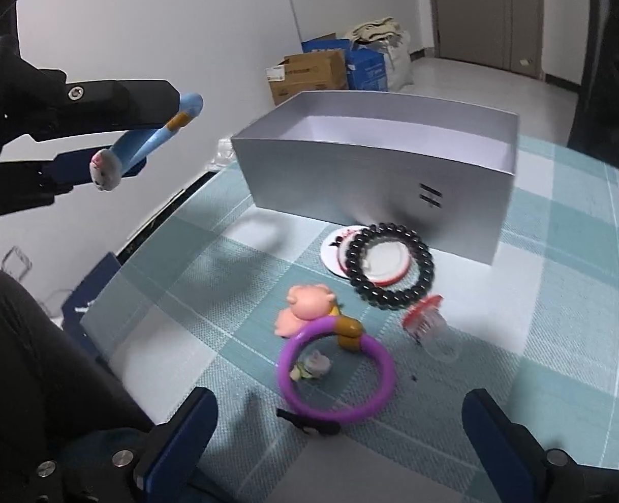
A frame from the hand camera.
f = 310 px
So how far is the point at <471, 182> from the point at <388, 59> (cm)? Leave out the unit.
Answer:
145.5
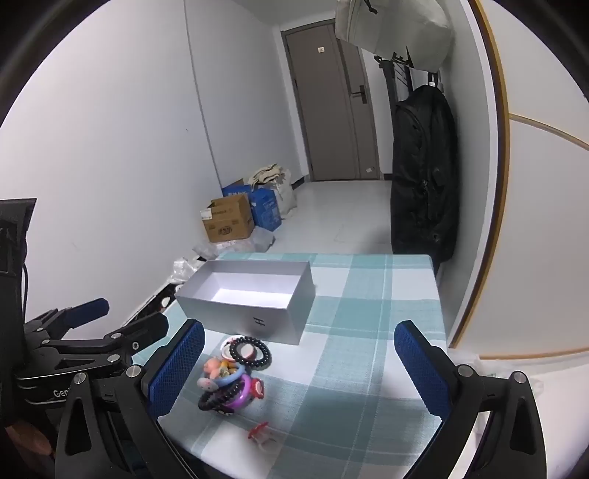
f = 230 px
So how far is the point at <369, 289> from the point at <342, 120> (cm)? Leave out the unit.
Answer:
237.5
